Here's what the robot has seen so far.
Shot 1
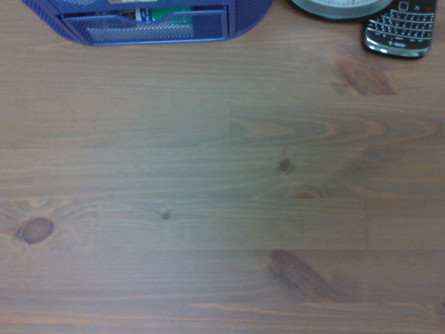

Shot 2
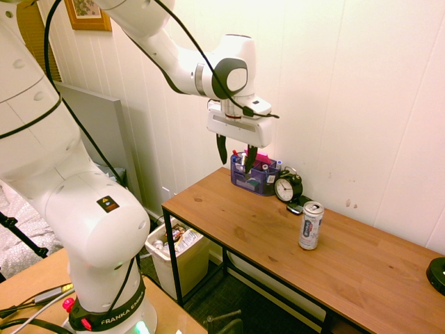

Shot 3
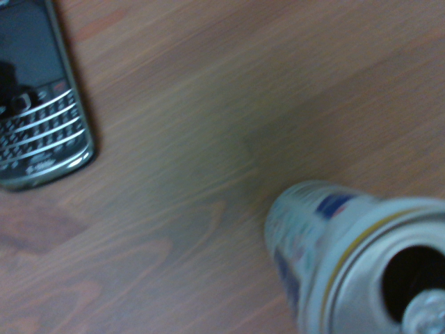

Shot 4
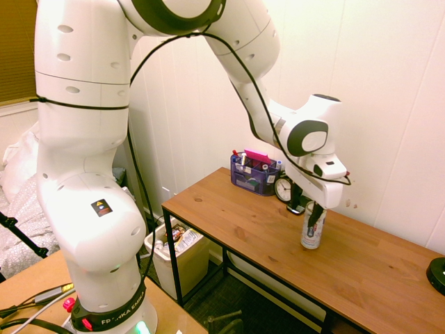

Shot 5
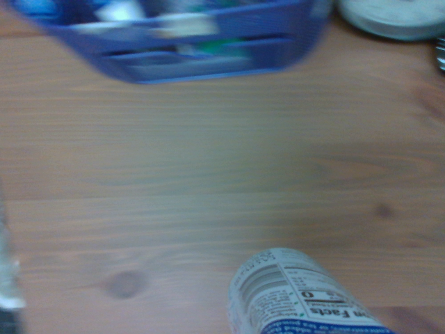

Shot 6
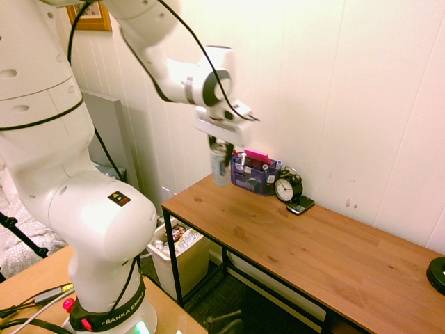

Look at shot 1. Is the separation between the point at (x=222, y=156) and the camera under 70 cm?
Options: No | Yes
Yes
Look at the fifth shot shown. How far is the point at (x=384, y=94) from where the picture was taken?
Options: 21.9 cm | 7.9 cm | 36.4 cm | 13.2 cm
36.4 cm
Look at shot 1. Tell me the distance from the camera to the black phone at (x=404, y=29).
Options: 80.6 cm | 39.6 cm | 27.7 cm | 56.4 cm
39.6 cm
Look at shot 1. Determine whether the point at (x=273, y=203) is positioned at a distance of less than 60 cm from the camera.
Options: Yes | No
Yes
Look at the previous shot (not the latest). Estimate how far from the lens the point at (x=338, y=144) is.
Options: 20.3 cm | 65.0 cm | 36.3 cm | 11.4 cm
36.3 cm
